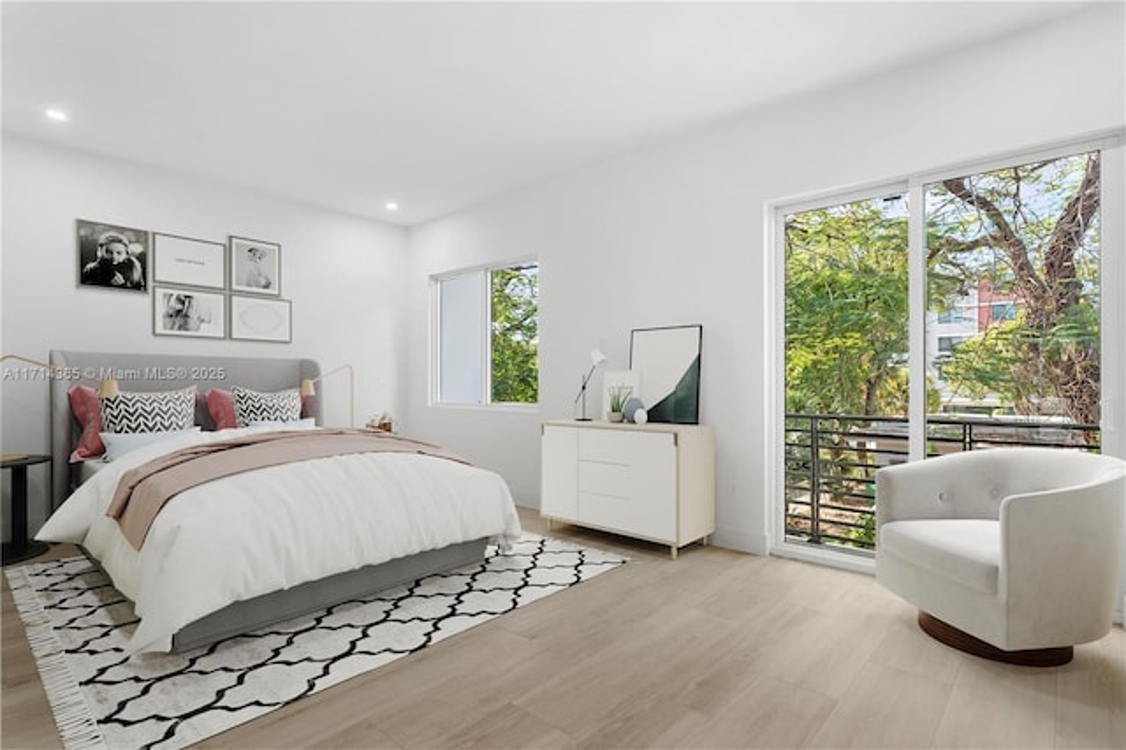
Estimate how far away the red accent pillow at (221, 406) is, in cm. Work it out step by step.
Endpoints: (217, 388), (224, 429)
Actual span ≈ 29.0 cm
Span in pixels = √((224 - 217)² + (429 - 388)²) = 42 px
Focal length ≈ 610 px
Depth = focal length × actual span / span in pixels = 610 × 29.0 / 42 = 421.2 cm
